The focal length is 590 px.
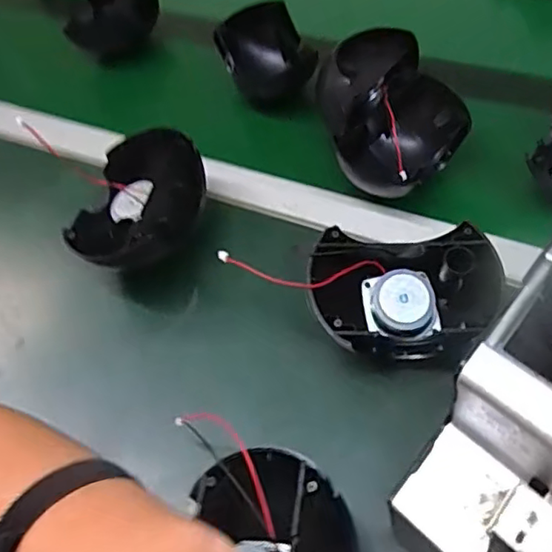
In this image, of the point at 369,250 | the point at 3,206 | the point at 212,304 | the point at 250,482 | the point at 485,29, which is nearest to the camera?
the point at 250,482

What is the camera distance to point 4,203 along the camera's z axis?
0.621 meters

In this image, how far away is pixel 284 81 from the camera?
585mm

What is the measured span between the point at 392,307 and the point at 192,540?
0.216 metres

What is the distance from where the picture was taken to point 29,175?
2.060ft

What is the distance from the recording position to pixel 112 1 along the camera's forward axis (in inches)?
25.99

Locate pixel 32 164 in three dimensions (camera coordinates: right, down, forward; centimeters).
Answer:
(-25.9, -12.3, 63.4)

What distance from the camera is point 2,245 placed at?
22.84 inches

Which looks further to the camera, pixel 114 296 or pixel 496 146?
pixel 496 146

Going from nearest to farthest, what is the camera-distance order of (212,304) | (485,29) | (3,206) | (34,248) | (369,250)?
1. (369,250)
2. (212,304)
3. (34,248)
4. (3,206)
5. (485,29)

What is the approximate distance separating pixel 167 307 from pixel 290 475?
20.1 centimetres

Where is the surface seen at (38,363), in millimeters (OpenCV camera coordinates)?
(-187, 64, 503)

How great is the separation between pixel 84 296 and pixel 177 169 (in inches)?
5.15

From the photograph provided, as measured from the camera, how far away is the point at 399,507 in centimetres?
32.6

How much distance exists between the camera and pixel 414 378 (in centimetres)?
44.1

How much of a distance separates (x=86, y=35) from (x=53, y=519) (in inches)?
22.53

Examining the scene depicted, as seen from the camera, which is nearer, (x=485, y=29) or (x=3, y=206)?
(x=3, y=206)

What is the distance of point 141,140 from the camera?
51.5cm

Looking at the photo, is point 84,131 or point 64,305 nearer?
point 64,305

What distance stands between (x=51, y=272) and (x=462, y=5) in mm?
632

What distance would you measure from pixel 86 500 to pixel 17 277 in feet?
1.020

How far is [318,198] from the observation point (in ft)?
1.777

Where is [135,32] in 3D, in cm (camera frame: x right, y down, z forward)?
(-16.5, -28.8, 66.1)
